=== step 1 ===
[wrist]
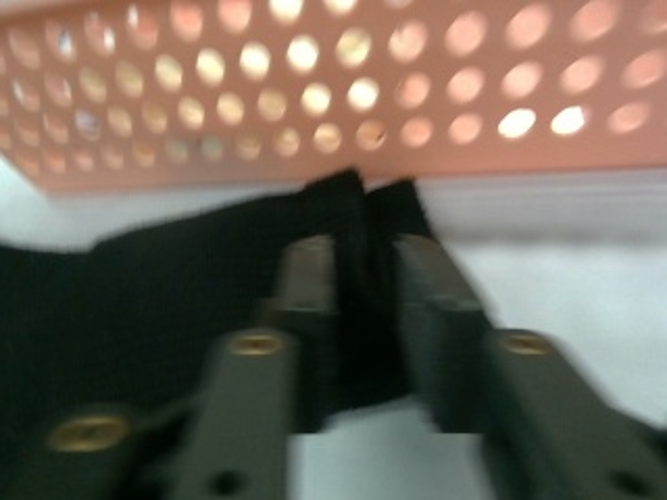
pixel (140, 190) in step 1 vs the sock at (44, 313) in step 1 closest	sock at (44, 313) in step 1
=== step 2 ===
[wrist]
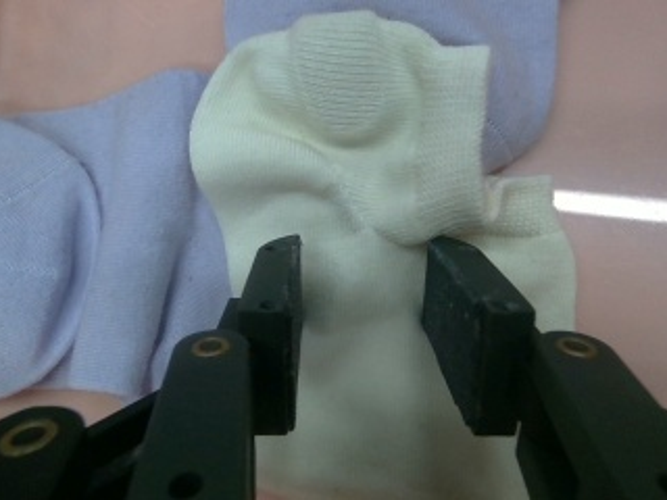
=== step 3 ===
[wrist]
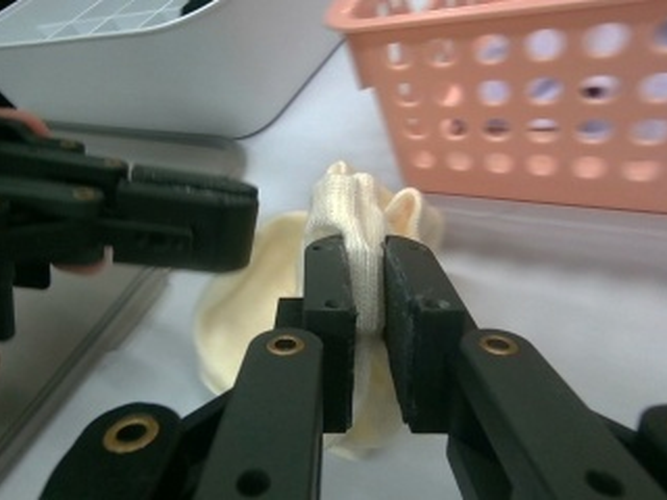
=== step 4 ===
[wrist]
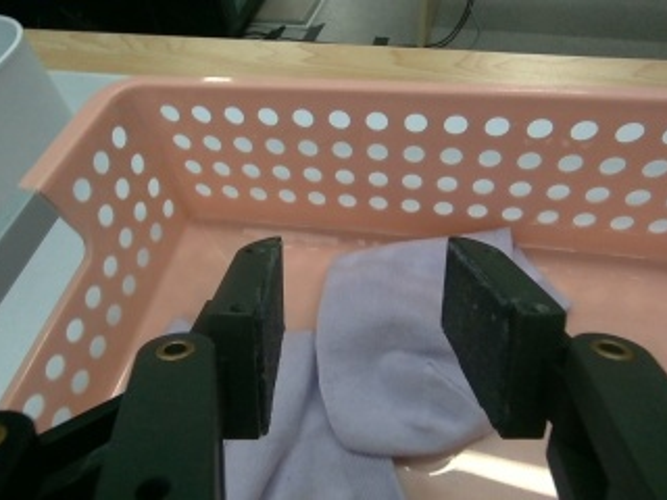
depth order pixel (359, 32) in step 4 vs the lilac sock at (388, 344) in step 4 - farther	pixel (359, 32) in step 4
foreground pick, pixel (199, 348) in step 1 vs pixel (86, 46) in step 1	pixel (199, 348) in step 1
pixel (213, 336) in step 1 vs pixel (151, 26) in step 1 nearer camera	pixel (213, 336) in step 1
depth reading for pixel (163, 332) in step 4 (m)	0.209
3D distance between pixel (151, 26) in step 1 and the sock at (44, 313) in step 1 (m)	0.095
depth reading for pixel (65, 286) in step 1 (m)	0.152
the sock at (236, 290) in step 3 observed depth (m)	0.173
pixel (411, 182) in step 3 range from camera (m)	0.200
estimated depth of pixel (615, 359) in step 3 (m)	0.135
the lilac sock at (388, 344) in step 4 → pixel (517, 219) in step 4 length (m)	0.084
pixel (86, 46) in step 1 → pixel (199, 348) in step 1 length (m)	0.104
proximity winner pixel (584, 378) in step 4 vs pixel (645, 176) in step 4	pixel (584, 378) in step 4
